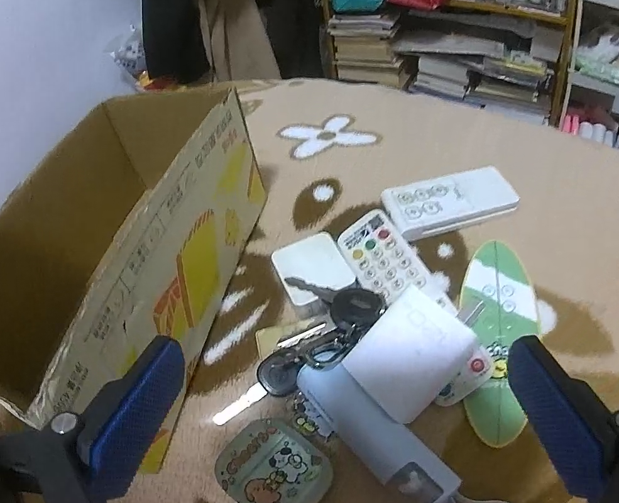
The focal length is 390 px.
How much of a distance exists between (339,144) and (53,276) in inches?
11.63

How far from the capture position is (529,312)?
21.9 cm

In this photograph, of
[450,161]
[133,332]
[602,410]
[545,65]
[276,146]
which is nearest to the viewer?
[602,410]

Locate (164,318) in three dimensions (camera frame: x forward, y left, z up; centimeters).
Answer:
(21.1, 8.4, -3.9)

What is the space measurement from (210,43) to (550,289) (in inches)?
43.21

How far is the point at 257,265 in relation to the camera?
0.295 m

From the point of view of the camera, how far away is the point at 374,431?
18.1 cm

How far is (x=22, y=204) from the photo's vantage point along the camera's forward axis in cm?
23.2

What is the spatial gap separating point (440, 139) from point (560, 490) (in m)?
0.334

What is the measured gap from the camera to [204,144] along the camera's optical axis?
227mm

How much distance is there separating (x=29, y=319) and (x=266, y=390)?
7.71 inches

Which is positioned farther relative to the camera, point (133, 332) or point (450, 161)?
point (450, 161)

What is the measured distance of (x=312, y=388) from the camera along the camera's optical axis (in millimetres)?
208

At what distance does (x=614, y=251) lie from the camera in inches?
9.43

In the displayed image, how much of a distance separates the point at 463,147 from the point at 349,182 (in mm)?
127

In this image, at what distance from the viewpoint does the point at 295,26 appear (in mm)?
1051

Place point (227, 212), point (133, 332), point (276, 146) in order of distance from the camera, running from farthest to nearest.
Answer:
point (276, 146)
point (227, 212)
point (133, 332)

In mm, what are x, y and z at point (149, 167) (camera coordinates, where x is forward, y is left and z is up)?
(345, 154, 78)

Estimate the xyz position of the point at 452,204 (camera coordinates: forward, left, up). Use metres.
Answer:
(0.283, -0.110, 0.036)

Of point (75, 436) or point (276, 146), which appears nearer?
point (75, 436)

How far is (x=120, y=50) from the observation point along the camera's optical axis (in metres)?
0.965

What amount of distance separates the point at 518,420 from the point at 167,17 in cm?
113.8

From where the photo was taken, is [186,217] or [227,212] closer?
[186,217]
